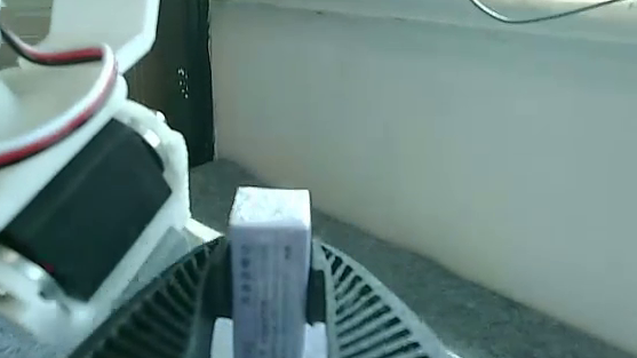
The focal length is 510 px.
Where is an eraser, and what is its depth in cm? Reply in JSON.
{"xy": [270, 319], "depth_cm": 11.9}
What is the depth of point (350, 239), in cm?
57.6
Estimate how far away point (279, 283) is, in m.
0.115
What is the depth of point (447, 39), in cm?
46.8
